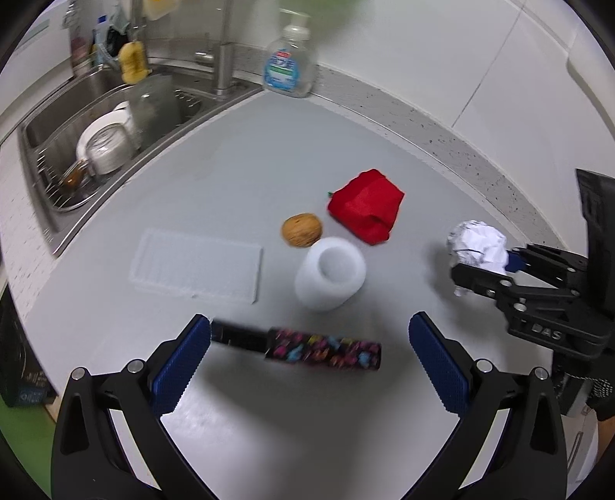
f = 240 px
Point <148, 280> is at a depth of 162 mm.
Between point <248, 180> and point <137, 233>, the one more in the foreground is point <137, 233>.
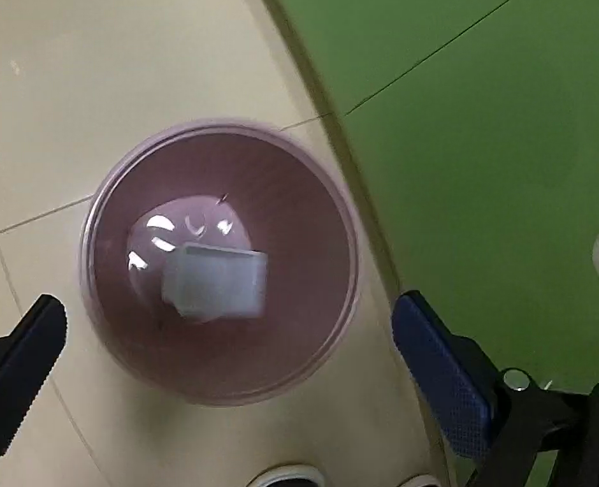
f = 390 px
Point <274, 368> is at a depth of 315 mm.
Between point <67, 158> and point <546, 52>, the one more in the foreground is point <546, 52>.
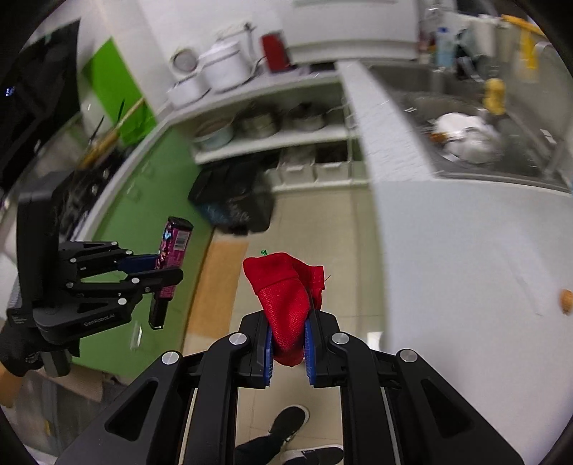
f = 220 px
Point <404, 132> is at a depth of 297 mm.
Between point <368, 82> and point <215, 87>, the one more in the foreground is point <368, 82>.
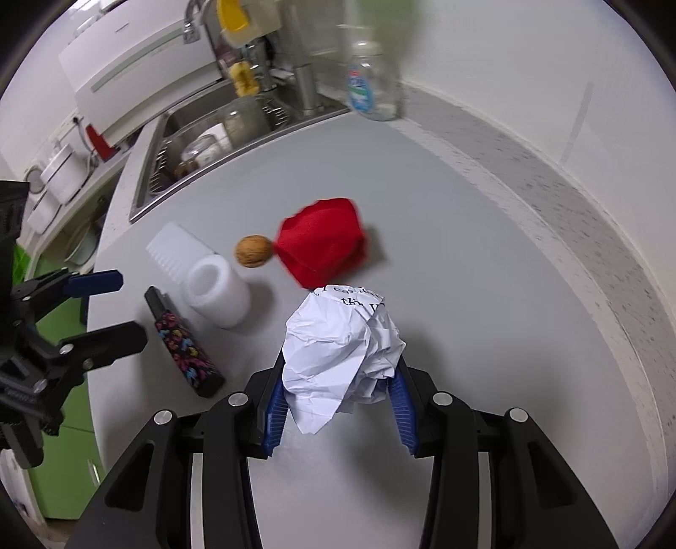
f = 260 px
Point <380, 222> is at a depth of 225 mm.
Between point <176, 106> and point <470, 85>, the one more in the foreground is point <470, 85>.
